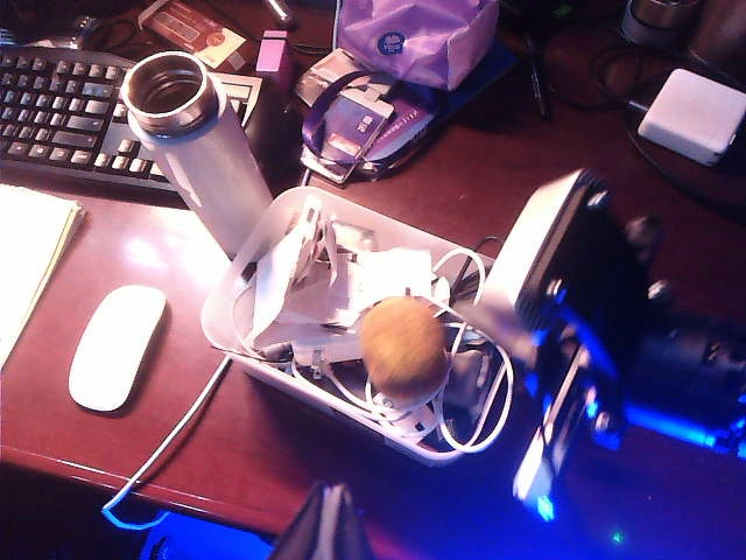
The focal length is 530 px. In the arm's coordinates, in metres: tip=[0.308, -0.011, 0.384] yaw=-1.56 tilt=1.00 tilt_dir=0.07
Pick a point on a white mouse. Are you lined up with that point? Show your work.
White mouse: pixel (117, 348)
Spot straight below the gripper: (409, 549)
Gap right in the picture: about -0.256 m
Gap up in the picture: about 0.155 m
Picture right, in the arm's axes = (cos(yaw), sin(yaw)) = (cos(-1.56), sin(-1.56)) = (0.011, -1.000)
Picture up, in the arm's axes = (-sin(yaw), cos(yaw)) = (1.000, 0.011)
Move = gap right * picture right + gap up * picture up = -0.256 * (0.011, -1.000) + 0.155 * (1.000, 0.011) = (0.152, 0.258) m
New position = tip + move = (0.308, -0.011) + (0.152, 0.258) = (0.460, 0.247) m
Distance to move = sqrt(0.152^2 + 0.258^2) = 0.299 m
Lined up (within 0.02 m)? 0.299 >= 0.02, so no
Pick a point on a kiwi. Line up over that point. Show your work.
Kiwi: pixel (402, 348)
Spot straight below the gripper: (409, 549)
Gap right in the picture: about 0.001 m
Gap up in the picture: about 0.117 m
Picture right, in the arm's axes = (cos(yaw), sin(yaw)) = (cos(-1.56), sin(-1.56)) = (0.011, -1.000)
Picture up, in the arm's axes = (-sin(yaw), cos(yaw)) = (1.000, 0.011)
Move = gap right * picture right + gap up * picture up = 0.001 * (0.011, -1.000) + 0.117 * (1.000, 0.011) = (0.117, 0.000) m
New position = tip + move = (0.308, -0.011) + (0.117, 0.000) = (0.425, -0.011) m
Distance to move = sqrt(0.117^2 + 0.000^2) = 0.117 m
Already lined up (within 0.02 m)? 0.117 >= 0.02, so no
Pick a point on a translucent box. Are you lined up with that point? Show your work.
Translucent box: pixel (233, 315)
Spot straight below the gripper: (409, 549)
Gap right in the picture: about -0.135 m
Gap up in the picture: about 0.162 m
Picture right, in the arm's axes = (cos(yaw), sin(yaw)) = (cos(-1.56), sin(-1.56)) = (0.011, -1.000)
Picture up, in the arm's axes = (-sin(yaw), cos(yaw)) = (1.000, 0.011)
Move = gap right * picture right + gap up * picture up = -0.135 * (0.011, -1.000) + 0.162 * (1.000, 0.011) = (0.161, 0.137) m
New position = tip + move = (0.308, -0.011) + (0.161, 0.137) = (0.469, 0.126) m
Distance to move = sqrt(0.161^2 + 0.137^2) = 0.211 m
Lined up (within 0.02 m)? 0.211 >= 0.02, so no
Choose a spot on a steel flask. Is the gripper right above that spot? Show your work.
Steel flask: pixel (191, 140)
Spot straight below the gripper: (409, 549)
Gap right in the picture: about -0.133 m
Gap up in the picture: about 0.231 m
Picture right, in the arm's axes = (cos(yaw), sin(yaw)) = (cos(-1.56), sin(-1.56)) = (0.011, -1.000)
Picture up, in the arm's axes = (-sin(yaw), cos(yaw)) = (1.000, 0.011)
Move = gap right * picture right + gap up * picture up = -0.133 * (0.011, -1.000) + 0.231 * (1.000, 0.011) = (0.230, 0.136) m
New position = tip + move = (0.308, -0.011) + (0.230, 0.136) = (0.538, 0.125) m
Distance to move = sqrt(0.230^2 + 0.136^2) = 0.267 m
Lined up (within 0.02 m)? 0.267 >= 0.02, so no
